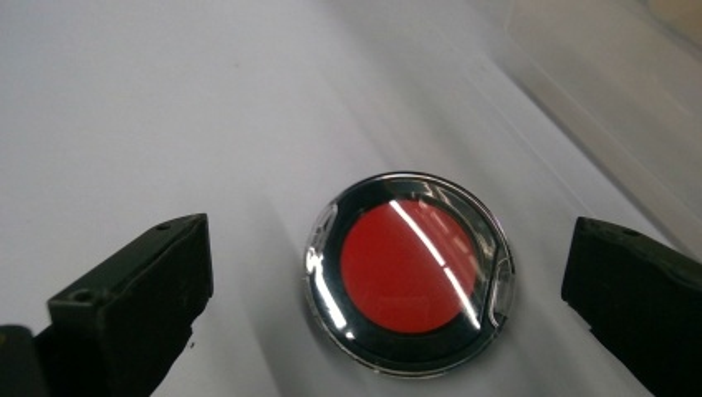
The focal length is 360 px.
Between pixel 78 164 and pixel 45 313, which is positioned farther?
pixel 78 164

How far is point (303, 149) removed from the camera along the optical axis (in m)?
0.136

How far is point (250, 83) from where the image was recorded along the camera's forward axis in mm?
153

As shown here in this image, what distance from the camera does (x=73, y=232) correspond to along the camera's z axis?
0.129 meters

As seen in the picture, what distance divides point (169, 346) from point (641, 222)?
0.138 metres

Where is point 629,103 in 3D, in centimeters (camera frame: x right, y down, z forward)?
(10.5, -3.6, 13.4)

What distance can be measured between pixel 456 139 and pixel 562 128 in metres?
0.039

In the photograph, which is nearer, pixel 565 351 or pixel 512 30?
pixel 565 351

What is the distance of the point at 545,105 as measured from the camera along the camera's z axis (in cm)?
13.7

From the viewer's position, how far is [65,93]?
0.159 meters

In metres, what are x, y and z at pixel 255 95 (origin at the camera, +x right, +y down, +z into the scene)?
(-0.040, -0.043, 0.150)

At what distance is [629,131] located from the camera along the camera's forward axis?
0.423 feet

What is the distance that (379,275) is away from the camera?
11.0 cm

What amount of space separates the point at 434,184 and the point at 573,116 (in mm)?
62

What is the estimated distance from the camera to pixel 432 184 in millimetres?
121

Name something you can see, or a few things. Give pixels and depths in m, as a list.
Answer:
- red disc (409, 273): 0.110 m

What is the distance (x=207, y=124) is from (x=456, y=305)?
0.115m

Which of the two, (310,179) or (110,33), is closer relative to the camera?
(310,179)
